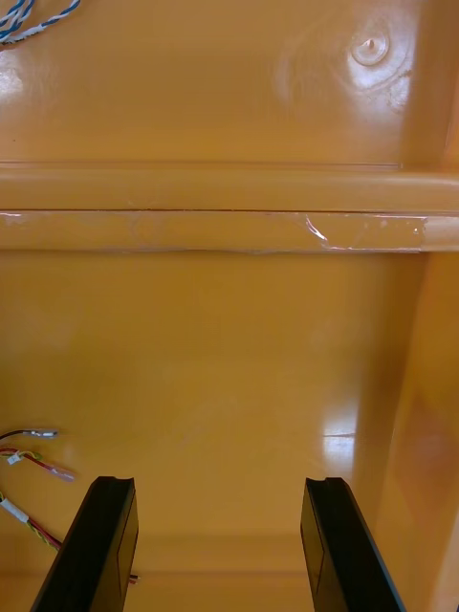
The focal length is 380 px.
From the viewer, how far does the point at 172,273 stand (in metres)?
0.22

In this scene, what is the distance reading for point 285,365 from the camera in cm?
24.0

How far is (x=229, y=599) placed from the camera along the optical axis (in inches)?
11.49

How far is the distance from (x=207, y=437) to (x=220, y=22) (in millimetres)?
238

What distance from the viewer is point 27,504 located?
27.3 cm

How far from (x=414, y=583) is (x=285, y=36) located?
0.33m

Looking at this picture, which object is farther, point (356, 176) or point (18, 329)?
point (18, 329)

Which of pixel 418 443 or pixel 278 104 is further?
pixel 418 443

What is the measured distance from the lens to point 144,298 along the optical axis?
0.22m

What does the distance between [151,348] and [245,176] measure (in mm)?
129

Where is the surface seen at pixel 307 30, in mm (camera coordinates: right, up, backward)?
(42, 134, -181)

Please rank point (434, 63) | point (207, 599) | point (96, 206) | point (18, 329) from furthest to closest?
point (207, 599)
point (18, 329)
point (434, 63)
point (96, 206)

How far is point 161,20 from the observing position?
17.9 cm

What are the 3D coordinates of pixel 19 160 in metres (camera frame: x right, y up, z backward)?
(-0.107, 0.077, -0.198)

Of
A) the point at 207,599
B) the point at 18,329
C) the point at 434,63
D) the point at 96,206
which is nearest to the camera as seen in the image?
the point at 96,206

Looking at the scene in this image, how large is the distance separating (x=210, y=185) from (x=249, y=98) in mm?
78

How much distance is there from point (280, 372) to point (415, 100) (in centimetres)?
16.8

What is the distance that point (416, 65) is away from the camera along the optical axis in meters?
0.19

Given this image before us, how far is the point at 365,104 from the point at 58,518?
0.34 metres

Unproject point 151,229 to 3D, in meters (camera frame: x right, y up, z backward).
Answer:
(-0.027, 0.030, -0.149)

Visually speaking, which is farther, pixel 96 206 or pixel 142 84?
pixel 142 84

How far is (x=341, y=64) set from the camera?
0.19 metres

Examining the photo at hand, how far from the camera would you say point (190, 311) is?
0.23 meters
